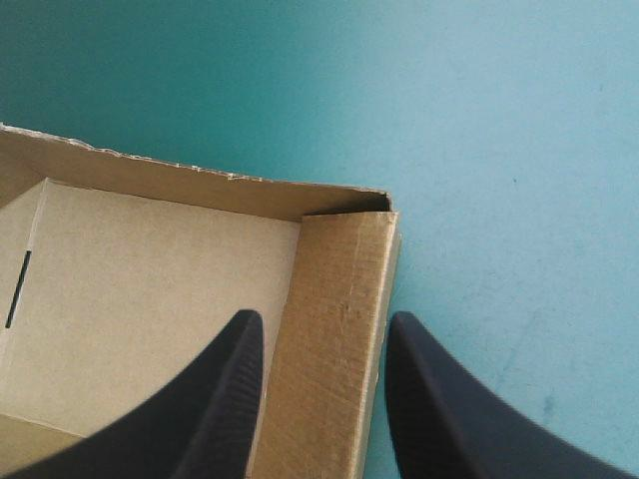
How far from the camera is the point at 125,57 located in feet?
1.306

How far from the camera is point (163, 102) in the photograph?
0.386 meters

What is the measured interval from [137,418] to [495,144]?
317mm

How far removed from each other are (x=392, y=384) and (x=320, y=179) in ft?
0.833

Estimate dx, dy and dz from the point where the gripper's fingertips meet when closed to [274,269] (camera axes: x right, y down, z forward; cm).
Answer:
(-3.1, 0.3, 20.4)

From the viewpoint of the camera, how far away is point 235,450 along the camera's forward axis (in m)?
0.091

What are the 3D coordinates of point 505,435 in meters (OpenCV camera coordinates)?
(0.027, 0.031, 0.071)

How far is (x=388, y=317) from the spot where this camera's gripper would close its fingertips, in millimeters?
215

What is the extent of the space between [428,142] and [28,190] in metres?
0.283

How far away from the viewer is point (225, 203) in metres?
0.315

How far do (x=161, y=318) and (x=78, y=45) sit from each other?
241mm

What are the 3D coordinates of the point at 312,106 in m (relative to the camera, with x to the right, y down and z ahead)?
(-0.005, -0.082, 0.367)

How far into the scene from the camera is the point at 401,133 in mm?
353

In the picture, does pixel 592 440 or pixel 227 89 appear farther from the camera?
pixel 227 89

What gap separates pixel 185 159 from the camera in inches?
14.75

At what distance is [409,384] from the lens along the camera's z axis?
0.095m

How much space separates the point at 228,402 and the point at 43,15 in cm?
44.6

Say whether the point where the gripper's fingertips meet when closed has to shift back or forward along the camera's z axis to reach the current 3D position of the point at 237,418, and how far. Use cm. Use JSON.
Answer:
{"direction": "back", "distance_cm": 3.1}

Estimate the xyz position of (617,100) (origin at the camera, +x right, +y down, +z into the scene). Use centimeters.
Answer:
(20.1, -7.8, 33.4)

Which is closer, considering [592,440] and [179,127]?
[592,440]

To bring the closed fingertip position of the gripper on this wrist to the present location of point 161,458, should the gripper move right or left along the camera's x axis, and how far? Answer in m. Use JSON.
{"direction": "left", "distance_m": 0.021}

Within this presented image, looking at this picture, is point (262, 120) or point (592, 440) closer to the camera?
point (592, 440)

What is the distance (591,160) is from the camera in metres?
0.330

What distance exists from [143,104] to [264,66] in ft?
0.326

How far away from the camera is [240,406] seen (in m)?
0.095
